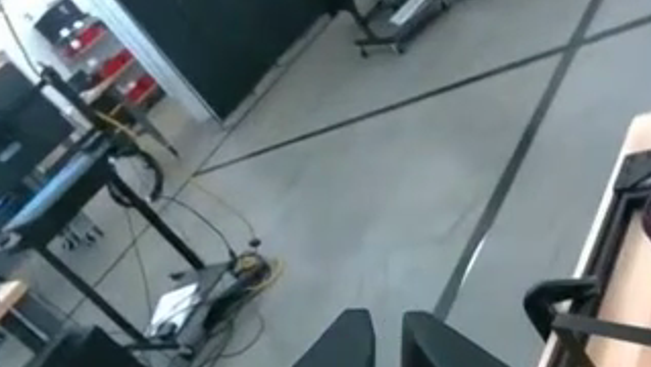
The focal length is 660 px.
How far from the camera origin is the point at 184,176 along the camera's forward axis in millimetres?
5482

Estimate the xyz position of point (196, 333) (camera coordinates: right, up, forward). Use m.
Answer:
(-0.664, -0.774, 3.365)

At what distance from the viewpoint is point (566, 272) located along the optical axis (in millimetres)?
2127

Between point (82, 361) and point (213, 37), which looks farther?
point (213, 37)

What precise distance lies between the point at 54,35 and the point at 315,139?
7.798 feet

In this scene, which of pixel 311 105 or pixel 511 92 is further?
pixel 311 105

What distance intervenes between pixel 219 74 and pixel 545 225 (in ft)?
13.133

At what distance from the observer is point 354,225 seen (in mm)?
3366

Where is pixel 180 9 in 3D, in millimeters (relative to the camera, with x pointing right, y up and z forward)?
(-1220, 1459, 5636)

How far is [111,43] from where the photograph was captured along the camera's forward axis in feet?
18.596

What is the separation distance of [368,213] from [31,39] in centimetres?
346.3

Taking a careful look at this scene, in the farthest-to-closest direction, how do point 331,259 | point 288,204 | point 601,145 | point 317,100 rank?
point 317,100
point 288,204
point 331,259
point 601,145

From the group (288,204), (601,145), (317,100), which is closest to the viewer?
(601,145)

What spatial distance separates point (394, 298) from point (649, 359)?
6.748 ft

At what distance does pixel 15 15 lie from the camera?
5.262 metres

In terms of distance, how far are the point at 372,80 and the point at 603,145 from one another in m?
2.630

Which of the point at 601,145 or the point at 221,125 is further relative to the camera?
the point at 221,125

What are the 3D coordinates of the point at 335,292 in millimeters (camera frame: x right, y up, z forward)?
(44, -488, 2925)

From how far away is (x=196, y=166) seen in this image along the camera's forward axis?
5637 millimetres

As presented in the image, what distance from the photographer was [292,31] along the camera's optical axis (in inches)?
242.36

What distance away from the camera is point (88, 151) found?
3.335 m

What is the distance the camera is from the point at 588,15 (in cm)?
358.9

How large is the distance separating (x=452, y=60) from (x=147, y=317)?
2.455 metres
